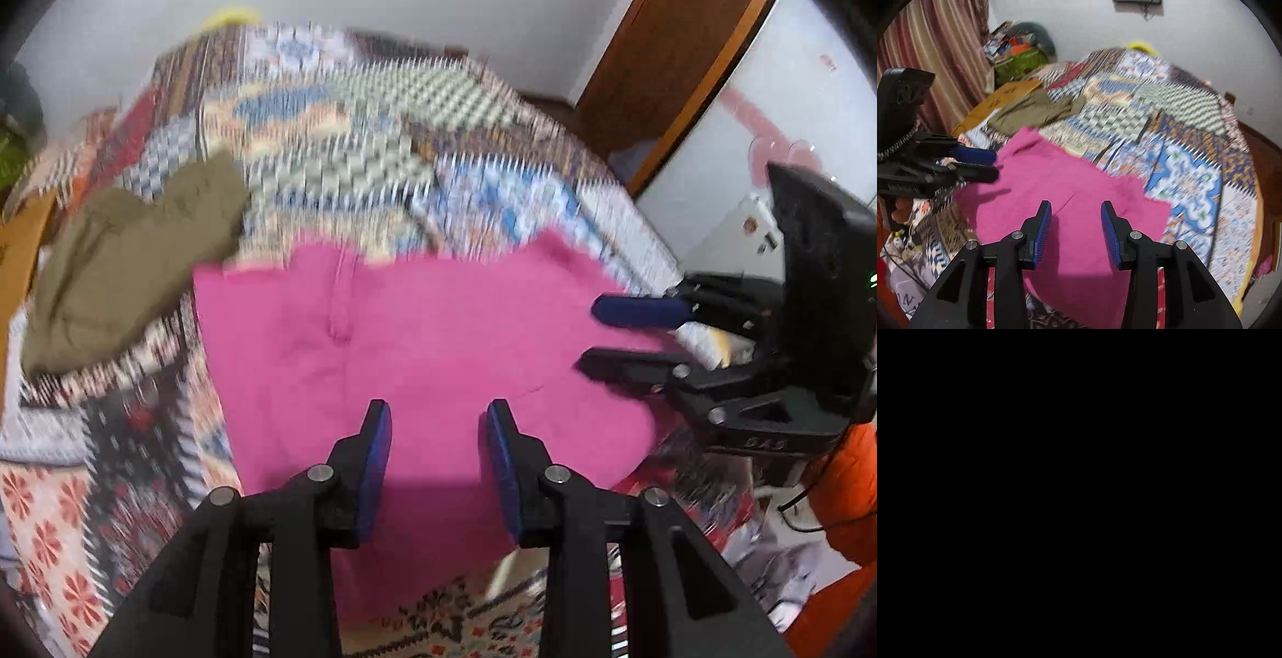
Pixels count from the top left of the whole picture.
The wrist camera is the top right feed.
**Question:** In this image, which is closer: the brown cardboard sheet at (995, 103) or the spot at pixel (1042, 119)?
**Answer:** The spot at pixel (1042, 119).

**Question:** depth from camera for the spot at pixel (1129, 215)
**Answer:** ~14.8 cm.

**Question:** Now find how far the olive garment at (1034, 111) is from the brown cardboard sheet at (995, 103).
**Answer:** ~44.0 cm.

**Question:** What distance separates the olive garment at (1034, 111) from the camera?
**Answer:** ~40.4 cm.

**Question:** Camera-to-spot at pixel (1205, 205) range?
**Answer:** ~17.5 cm.

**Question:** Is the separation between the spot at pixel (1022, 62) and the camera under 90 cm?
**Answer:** No.

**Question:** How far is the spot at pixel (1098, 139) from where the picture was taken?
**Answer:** ~27.7 cm.

